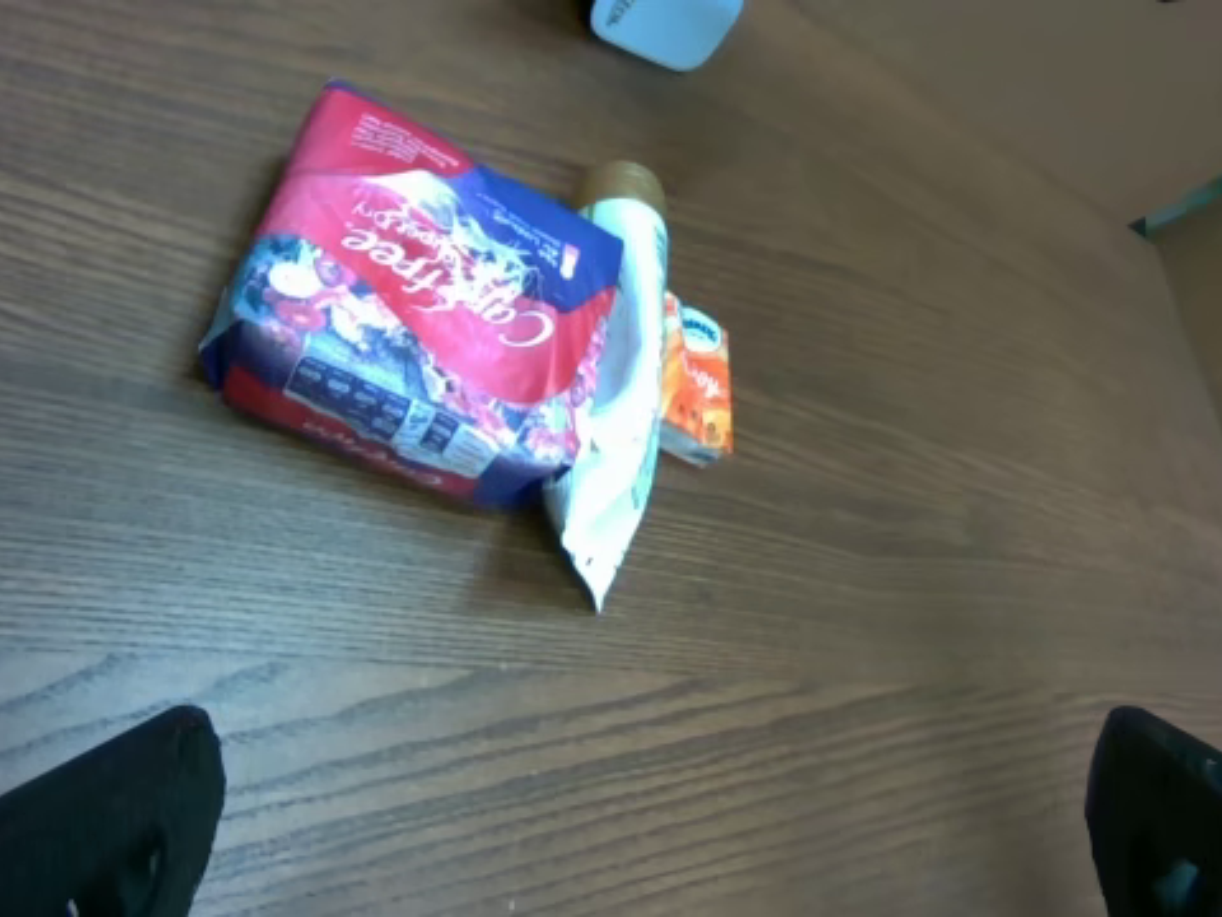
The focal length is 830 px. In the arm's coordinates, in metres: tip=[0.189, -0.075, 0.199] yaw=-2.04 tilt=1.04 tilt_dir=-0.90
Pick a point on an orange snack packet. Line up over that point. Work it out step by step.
Orange snack packet: at (696, 398)
Going straight down, the gripper lands at: (222, 809)
Error right in the image ≈ 0.164 m
Error up in the image ≈ 0.186 m
Image right, in the arm's axes = (cos(yaw), sin(yaw)) = (cos(-2.04), sin(-2.04)) = (-0.452, -0.892)
Image up, in the arm's axes = (-sin(yaw), cos(yaw)) = (0.892, -0.452)
Move = error right × image right + error up × image up = 0.164 × (-0.452, -0.892) + 0.186 × (0.892, -0.452) = (0.092, -0.230) m
New position = tip + move = (0.189, -0.075) + (0.092, -0.230) = (0.281, -0.305) m
Length of the move = √(0.092² + (-0.230)²) = 0.248 m
Lined up already (within 0.02 m)? 0.248 ≥ 0.02, so no
